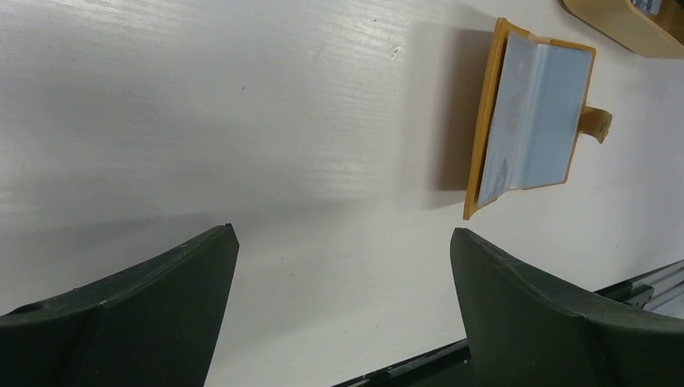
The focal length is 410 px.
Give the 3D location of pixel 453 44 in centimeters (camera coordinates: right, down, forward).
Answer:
(6.1, -8.2, 21.9)

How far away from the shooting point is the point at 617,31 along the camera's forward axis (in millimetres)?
269

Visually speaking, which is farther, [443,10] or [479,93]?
[479,93]

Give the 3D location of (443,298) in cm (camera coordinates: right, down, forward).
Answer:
(7.1, 7.3, 28.0)

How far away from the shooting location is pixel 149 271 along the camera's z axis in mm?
100

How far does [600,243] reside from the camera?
0.400m

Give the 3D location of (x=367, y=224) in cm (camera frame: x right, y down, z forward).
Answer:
(1.4, 1.7, 22.2)

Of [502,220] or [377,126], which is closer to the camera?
[377,126]

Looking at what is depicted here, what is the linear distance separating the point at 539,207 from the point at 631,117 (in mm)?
144

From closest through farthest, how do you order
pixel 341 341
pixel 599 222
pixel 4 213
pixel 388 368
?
1. pixel 4 213
2. pixel 341 341
3. pixel 388 368
4. pixel 599 222

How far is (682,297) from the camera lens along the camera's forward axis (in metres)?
0.645

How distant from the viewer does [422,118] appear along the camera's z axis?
22.2cm

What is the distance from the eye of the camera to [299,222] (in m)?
0.198

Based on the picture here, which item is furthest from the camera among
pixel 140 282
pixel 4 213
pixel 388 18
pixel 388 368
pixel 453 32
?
pixel 388 368

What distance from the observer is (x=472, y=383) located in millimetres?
335

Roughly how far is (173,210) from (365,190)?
9.5 centimetres

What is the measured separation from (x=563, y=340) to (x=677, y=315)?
80.7cm

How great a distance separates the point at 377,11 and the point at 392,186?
90 millimetres

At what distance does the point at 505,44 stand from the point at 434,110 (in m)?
0.049

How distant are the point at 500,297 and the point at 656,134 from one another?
0.427 meters

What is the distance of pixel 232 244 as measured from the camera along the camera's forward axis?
146 millimetres

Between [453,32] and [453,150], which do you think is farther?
[453,150]

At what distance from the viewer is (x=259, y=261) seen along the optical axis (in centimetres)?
19.2
